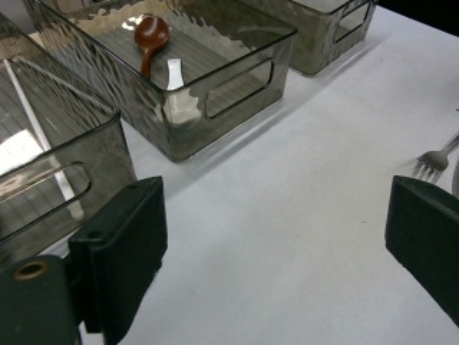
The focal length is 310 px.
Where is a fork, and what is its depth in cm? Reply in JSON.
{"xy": [432, 161], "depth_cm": 29.6}
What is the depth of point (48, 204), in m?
0.235
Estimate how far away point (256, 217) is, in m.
0.247
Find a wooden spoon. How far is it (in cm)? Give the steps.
Pixel: (152, 32)
Edge pixels: (134, 38), (158, 50)
Size in pixels = √((158 − 134)² + (50 − 38)²) = 27 px
Real size ≈ 3.2 cm
Distance from the camera = focal length × real size / size in pixels = 310 × 3.2 / 27 = 36.7 cm
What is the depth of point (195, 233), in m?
0.234
